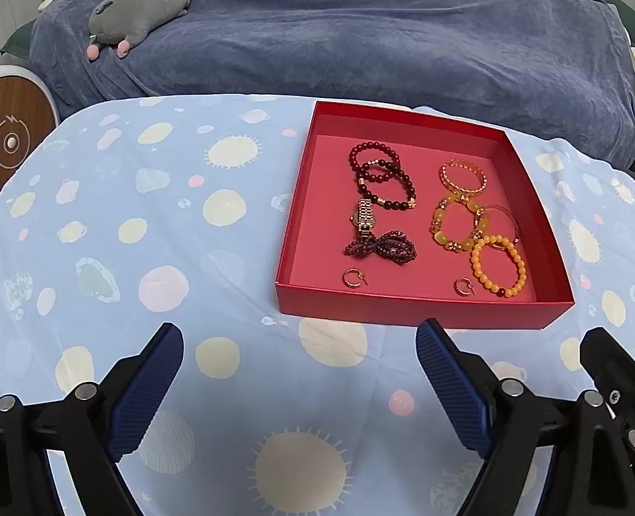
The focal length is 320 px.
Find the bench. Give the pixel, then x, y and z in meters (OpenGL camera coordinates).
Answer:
(192, 227), at (-0.120, 0.028, -0.294)

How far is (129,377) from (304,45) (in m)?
0.88

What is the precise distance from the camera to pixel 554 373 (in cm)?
21.5

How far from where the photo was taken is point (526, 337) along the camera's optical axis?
23.6 centimetres

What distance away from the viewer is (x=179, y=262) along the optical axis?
0.892 feet

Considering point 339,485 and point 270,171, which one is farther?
point 270,171

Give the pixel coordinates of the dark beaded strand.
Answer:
(381, 249)

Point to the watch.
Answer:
[364,217]

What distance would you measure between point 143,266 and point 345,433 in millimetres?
222

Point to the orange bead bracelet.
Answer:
[497, 265]

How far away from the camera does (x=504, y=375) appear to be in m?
0.22

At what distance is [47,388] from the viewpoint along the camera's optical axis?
0.19m

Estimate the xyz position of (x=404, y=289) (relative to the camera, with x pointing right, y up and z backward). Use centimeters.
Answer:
(7.3, -2.7, -26.4)

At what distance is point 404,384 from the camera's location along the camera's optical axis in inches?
8.61

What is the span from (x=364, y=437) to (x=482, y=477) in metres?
0.17

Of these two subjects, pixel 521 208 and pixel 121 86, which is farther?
pixel 121 86

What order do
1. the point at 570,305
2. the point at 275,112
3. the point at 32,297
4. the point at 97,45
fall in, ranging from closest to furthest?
the point at 570,305 → the point at 32,297 → the point at 275,112 → the point at 97,45

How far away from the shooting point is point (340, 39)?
2.363 ft

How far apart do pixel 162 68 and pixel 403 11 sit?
81.1 cm

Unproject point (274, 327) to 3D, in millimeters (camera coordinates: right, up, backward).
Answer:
(-33, -53, -242)

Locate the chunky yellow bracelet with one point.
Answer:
[458,224]

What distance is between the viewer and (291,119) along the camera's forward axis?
1.325 ft

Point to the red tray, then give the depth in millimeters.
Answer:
(422, 308), 215 millimeters
